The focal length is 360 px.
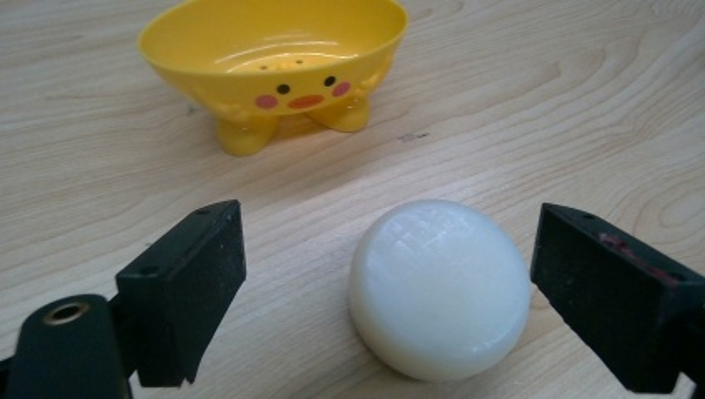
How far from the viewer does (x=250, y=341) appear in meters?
0.144

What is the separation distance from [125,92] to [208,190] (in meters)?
0.094

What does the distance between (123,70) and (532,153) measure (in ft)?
0.847

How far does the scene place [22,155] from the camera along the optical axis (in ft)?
0.605

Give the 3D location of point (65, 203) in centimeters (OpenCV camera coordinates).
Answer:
(-13.7, 0.2, 17.1)

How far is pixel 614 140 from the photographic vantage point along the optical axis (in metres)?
0.226

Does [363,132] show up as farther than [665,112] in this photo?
No

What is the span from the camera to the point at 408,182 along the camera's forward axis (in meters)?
0.195

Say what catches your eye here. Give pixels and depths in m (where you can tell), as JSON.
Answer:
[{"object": "glossy yellow plastic bowl", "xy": [275, 64]}, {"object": "matt wood-grain tabletop", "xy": [532, 117], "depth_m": 0.232}]

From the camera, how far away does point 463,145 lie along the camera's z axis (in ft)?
0.700

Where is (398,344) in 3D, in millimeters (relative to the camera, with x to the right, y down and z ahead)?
(15, 48, 120)

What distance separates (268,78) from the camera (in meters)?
0.151

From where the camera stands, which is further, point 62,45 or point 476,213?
point 62,45

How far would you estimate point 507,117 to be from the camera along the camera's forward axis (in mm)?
230

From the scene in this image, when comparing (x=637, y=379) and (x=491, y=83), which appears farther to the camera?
(x=491, y=83)

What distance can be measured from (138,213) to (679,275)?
19.3cm

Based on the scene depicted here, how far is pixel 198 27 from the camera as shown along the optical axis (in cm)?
18.2

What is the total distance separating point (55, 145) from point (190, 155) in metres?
0.071
